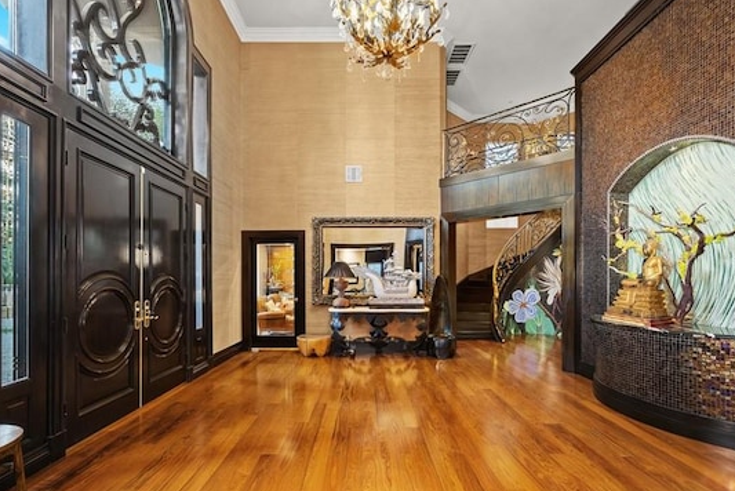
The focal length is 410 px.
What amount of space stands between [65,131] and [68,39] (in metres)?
0.74

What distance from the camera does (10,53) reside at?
2598 mm

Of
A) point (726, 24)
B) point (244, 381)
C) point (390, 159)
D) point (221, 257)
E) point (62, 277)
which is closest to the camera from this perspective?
point (62, 277)

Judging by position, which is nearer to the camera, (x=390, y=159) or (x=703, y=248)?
(x=703, y=248)

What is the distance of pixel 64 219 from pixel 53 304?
63cm

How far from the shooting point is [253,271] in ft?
24.1

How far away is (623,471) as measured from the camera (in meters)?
2.72

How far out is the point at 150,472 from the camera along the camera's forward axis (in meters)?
2.65

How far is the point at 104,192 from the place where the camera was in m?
3.56

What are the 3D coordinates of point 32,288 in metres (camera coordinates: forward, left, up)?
(2.74, 2.29, -0.30)

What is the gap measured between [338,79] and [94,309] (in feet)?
19.1

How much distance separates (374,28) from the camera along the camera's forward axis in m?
4.38

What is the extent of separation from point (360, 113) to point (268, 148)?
1796 millimetres

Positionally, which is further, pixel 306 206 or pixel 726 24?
pixel 306 206

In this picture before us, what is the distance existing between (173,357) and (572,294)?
17.3 ft

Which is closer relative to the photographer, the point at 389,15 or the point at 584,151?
the point at 389,15

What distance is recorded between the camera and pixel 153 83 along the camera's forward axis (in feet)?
15.6

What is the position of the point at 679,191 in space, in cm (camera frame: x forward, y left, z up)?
(446, -330, 57)

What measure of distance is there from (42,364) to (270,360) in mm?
3800

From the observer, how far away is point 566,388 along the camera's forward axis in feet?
15.8

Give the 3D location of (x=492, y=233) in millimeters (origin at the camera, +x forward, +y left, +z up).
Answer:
(10554, -3181, 278)

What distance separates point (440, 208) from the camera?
761 centimetres

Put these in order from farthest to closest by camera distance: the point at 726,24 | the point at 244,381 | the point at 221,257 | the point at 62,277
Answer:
the point at 221,257 → the point at 244,381 → the point at 726,24 → the point at 62,277
